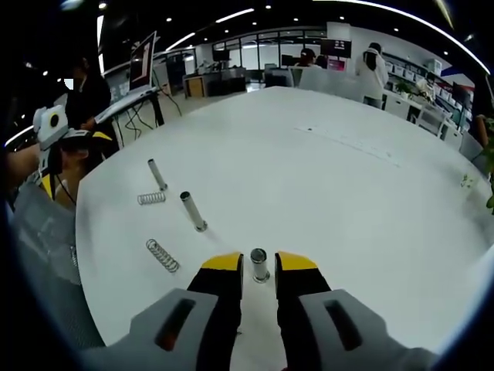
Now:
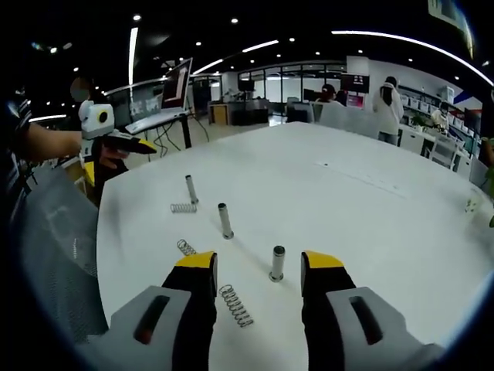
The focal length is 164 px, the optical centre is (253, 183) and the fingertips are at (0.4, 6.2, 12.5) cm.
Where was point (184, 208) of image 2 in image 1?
[152, 198]
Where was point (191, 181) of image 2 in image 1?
[154, 165]
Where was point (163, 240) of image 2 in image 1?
[133, 241]
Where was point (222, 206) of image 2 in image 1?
[186, 196]
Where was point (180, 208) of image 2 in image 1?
[148, 198]
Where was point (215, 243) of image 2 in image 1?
[188, 238]
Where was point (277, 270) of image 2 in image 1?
[261, 272]
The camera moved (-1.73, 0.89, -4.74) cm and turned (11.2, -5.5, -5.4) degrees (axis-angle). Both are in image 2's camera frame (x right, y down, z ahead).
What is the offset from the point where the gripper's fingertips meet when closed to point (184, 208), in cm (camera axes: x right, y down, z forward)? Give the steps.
In image 1: (152, 198)
Lens distortion: too large to triangulate
Estimated depth ≈ 28.7 cm
Right of the camera ≈ -13.0 cm
Down from the camera ≈ 4.7 cm
Offset = (right, down, depth) − fingertips = (-13.0, 4.7, 28.7) − (0.4, 6.2, 12.5) = (-13.4, -1.5, 16.2) cm
Would the fingertips close on that exact spot? no
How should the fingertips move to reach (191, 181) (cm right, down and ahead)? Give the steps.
In image 1: (154, 165)
Lens distortion: too large to triangulate
Estimated depth ≈ 28.8 cm
Right of the camera ≈ -11.6 cm
Down from the camera ≈ -0.4 cm
Offset = (right, down, depth) − fingertips = (-11.6, -0.4, 28.8) − (0.4, 6.2, 12.5) = (-12.0, -6.6, 16.3) cm
Would the fingertips close on that exact spot? no
